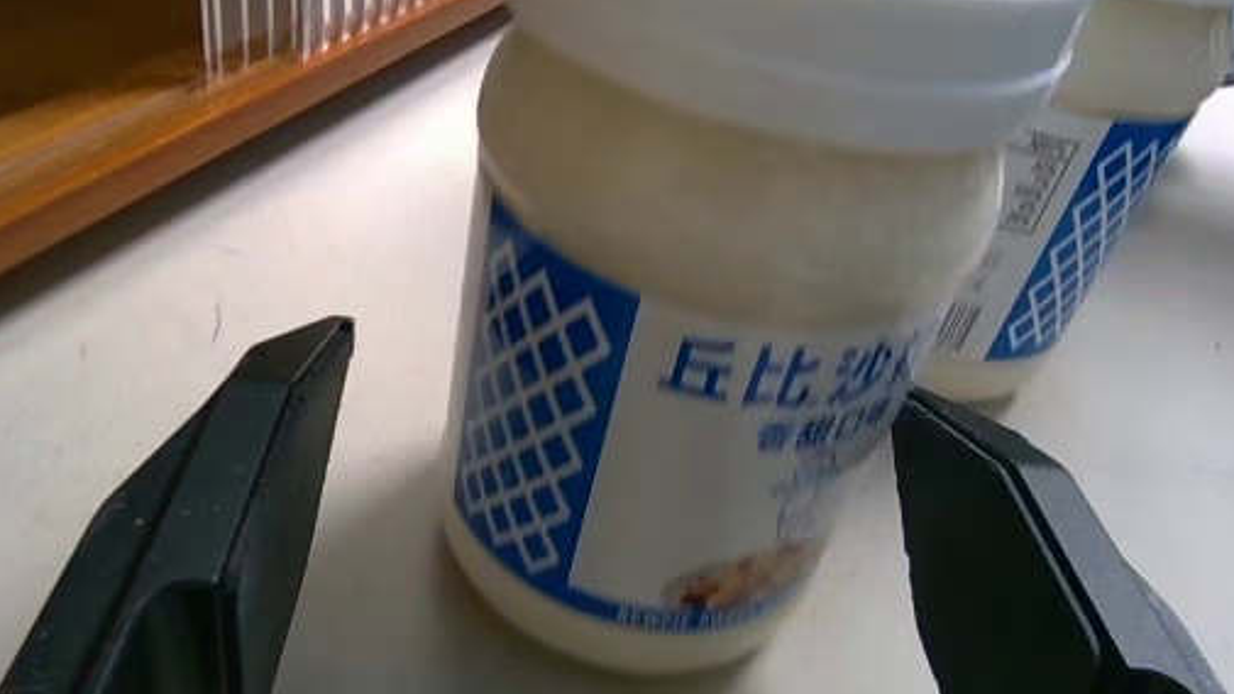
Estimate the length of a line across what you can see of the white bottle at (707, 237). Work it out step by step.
Physical size ≈ 5.0 cm
Edge pixels: (481, 141), (931, 333)
Size in pixels = √((931 − 481)² + (333 − 141)²) = 489 px
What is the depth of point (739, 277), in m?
0.087
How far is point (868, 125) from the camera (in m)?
0.079
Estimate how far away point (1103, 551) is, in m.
0.079
